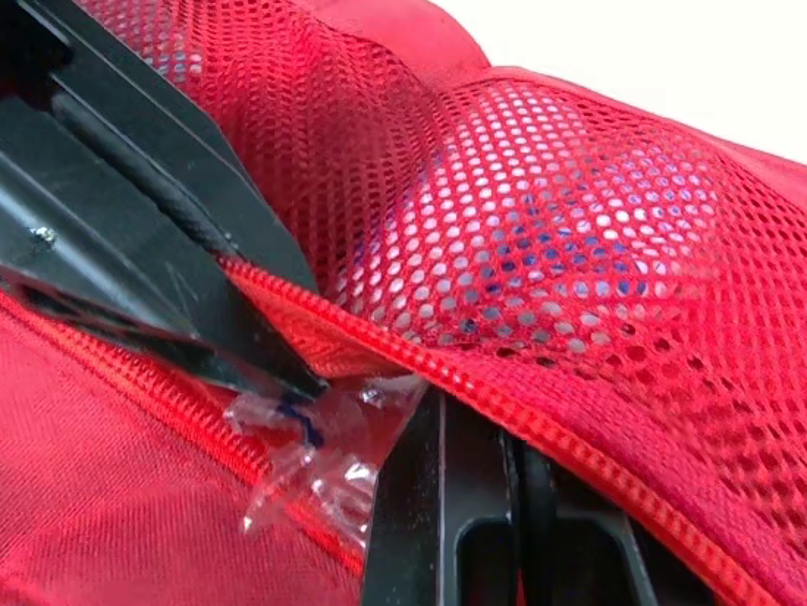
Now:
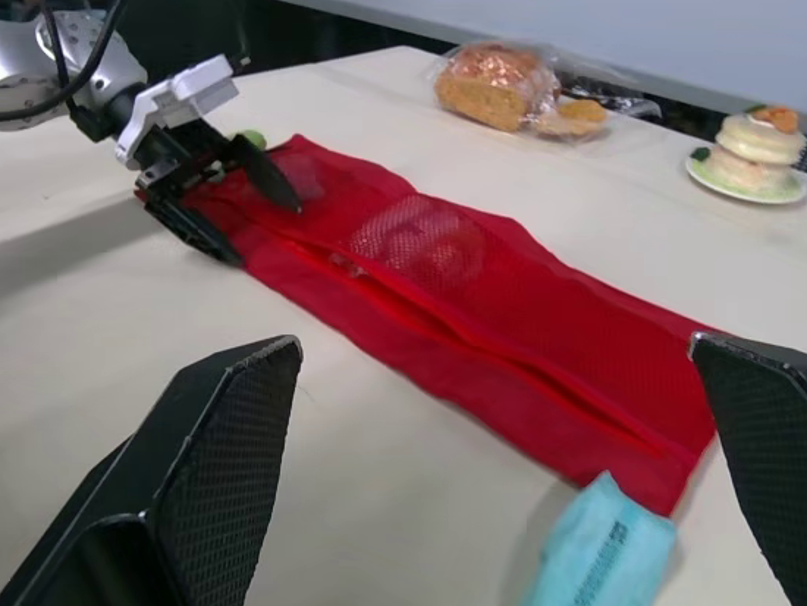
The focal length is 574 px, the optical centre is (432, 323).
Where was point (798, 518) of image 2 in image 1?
on the gripper
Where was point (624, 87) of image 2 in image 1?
out of view
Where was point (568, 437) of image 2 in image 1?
out of view
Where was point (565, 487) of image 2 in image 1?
out of view
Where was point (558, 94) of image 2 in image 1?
out of view
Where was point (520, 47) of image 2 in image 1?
out of view
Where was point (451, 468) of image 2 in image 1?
out of view
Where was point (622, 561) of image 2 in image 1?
out of view
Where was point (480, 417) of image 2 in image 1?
out of view
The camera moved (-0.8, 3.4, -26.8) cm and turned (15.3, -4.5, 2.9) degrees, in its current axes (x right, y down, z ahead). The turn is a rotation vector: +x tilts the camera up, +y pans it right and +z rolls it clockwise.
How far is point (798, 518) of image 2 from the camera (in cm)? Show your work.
In image 1: it moves with the camera, so can't triangulate
Estimated depth ≈ 7.2 cm
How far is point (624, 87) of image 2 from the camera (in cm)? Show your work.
In image 1: out of view, so can't triangulate
Estimated depth ≈ 69.1 cm
